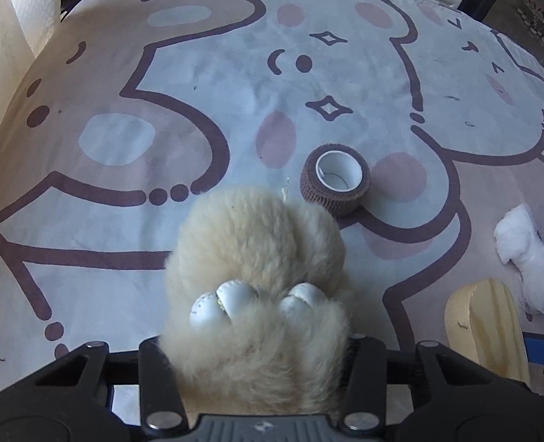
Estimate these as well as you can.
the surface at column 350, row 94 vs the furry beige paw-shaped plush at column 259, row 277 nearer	The furry beige paw-shaped plush at column 259, row 277.
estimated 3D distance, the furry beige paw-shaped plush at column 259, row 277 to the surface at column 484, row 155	261 millimeters.
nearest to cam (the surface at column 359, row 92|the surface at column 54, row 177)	The surface at column 54, row 177.
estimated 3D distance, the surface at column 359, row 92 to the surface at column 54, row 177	247 millimeters.
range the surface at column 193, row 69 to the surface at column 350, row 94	128 millimeters.
